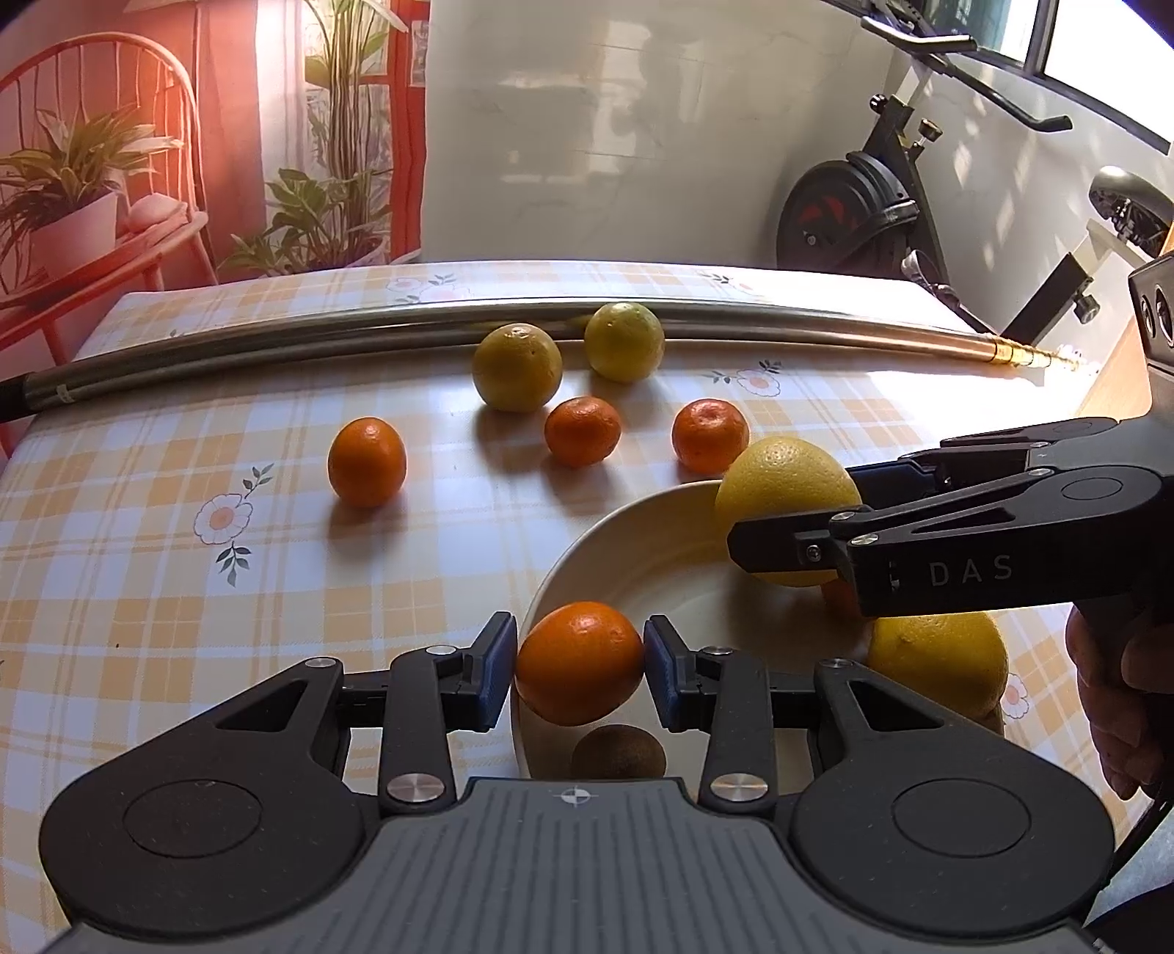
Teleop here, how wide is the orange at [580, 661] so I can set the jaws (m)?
about 0.035 m

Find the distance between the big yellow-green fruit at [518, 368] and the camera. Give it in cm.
about 26.0 cm

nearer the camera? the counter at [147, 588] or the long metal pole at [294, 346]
the counter

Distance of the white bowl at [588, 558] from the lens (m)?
about 0.198 m

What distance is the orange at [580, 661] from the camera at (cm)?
about 13.0 cm

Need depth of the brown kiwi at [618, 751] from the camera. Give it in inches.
about 6.0 in

